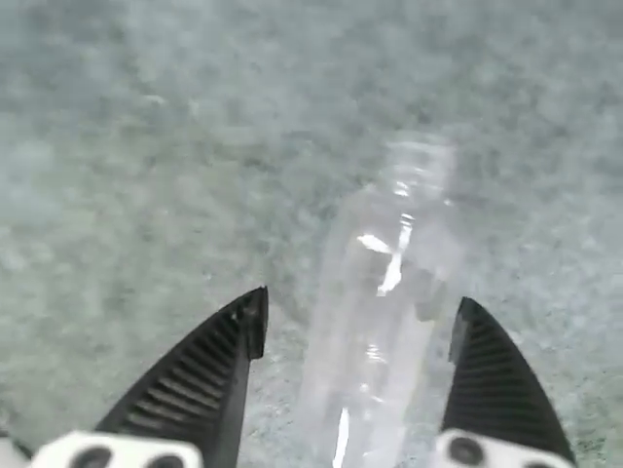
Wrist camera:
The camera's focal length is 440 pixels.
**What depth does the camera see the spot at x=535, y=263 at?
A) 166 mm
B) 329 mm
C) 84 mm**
A

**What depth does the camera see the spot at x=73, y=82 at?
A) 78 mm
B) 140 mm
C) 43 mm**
B

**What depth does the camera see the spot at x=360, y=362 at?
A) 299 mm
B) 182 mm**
B

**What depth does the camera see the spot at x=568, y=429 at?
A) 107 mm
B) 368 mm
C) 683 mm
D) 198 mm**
D

